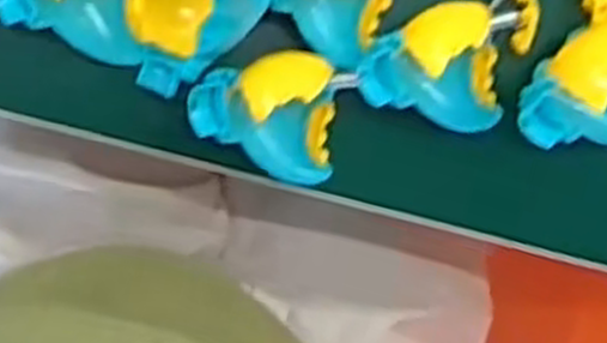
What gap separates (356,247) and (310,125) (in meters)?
0.226

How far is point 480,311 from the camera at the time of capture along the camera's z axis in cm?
67.1

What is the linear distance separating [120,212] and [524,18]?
0.282m

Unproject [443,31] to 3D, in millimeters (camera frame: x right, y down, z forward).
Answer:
(58, -59, 413)

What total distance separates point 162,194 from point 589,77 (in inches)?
11.37

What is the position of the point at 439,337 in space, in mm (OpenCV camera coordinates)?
(86, 106, 639)

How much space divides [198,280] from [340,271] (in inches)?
6.77

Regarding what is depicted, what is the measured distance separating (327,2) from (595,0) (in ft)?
0.389

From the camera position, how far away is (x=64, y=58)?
45.0cm

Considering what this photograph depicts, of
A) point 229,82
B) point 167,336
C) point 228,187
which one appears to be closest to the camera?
point 167,336

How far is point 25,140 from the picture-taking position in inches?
22.37

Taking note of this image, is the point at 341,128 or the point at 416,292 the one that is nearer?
the point at 341,128

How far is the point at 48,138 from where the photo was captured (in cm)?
57.2

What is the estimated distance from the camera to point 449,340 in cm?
64.9

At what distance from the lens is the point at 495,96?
448 mm

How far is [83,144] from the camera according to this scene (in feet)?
1.919

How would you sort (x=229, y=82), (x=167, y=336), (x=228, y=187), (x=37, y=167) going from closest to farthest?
(x=167, y=336), (x=229, y=82), (x=37, y=167), (x=228, y=187)

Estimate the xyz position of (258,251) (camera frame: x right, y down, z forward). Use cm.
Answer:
(-3.0, 5.2, 63.6)

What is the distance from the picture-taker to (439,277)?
64.3cm

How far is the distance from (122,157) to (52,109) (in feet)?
0.430

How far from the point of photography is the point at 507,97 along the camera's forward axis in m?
0.451

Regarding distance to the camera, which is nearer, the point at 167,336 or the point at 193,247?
the point at 167,336

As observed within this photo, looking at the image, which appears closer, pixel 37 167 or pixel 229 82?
pixel 229 82
